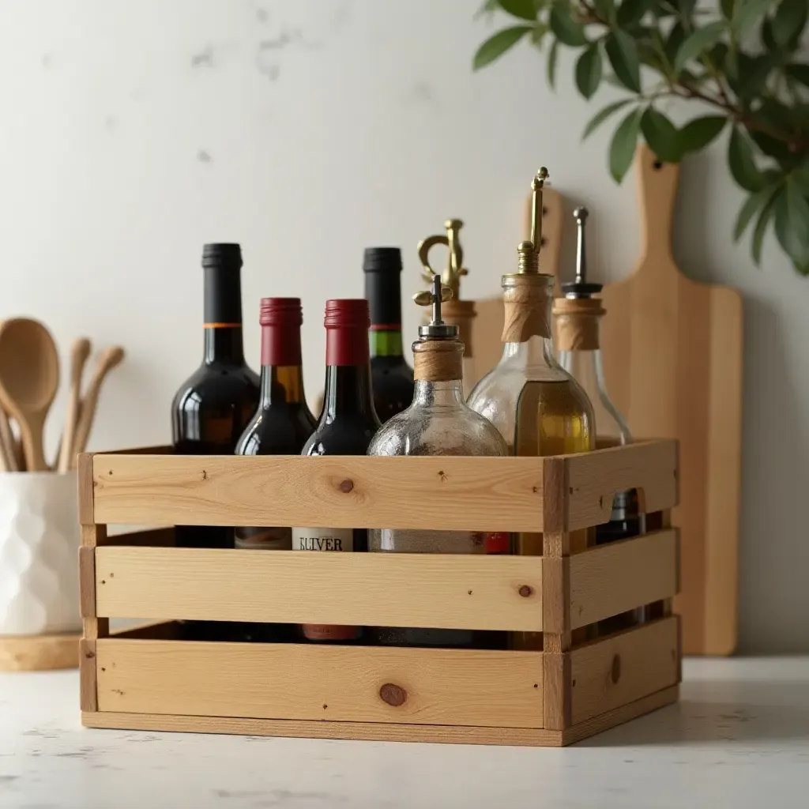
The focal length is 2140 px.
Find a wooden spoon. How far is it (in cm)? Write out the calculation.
Pixel: (73, 402)
Endpoints: (63, 472), (82, 337)
Size in pixels = √((82 - 63)² + (472 - 337)²) = 136 px
Physical size ≈ 11.9 cm
Distance = focal length × physical size / size in pixels = 2140 × 11.9 / 136 = 187.2 cm
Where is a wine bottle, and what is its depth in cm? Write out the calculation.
Pixel: (213, 396)
Endpoints: (197, 635), (227, 246)
Size in pixels = √((227 - 197)² + (635 - 246)²) = 390 px
Physical size ≈ 29.3 cm
Distance = focal length × physical size / size in pixels = 2140 × 29.3 / 390 = 160.8 cm
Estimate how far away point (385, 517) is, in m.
1.44
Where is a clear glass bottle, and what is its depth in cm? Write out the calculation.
Pixel: (534, 385)
Endpoints: (534, 178), (540, 647)
Size in pixels = √((540 - 534)² + (647 - 178)²) = 469 px
Physical size ≈ 32.8 cm
Distance = focal length × physical size / size in pixels = 2140 × 32.8 / 469 = 149.7 cm
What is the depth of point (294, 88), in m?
1.90
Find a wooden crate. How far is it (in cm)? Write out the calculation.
Pixel: (378, 599)
Endpoints: (82, 595), (673, 595)
Size in pixels = 673 - 82 = 591 px
Physical size ≈ 40.3 cm
Distance = focal length × physical size / size in pixels = 2140 × 40.3 / 591 = 145.9 cm
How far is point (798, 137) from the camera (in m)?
1.75
